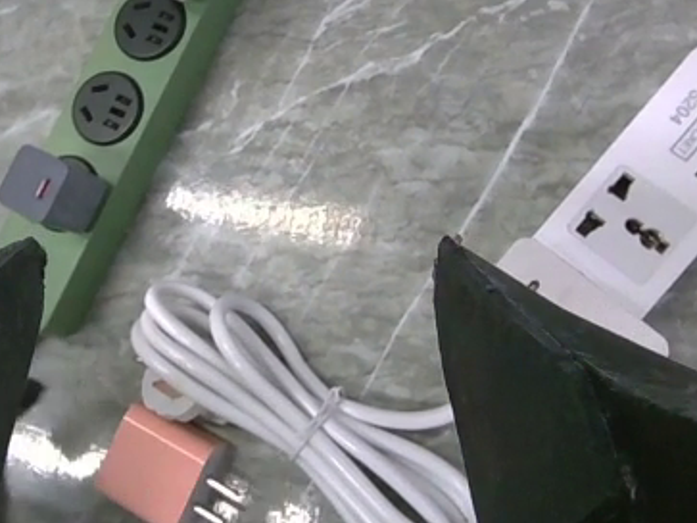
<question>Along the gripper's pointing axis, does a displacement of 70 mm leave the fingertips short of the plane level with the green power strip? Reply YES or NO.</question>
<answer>YES</answer>
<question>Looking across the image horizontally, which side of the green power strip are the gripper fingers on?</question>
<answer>Right</answer>
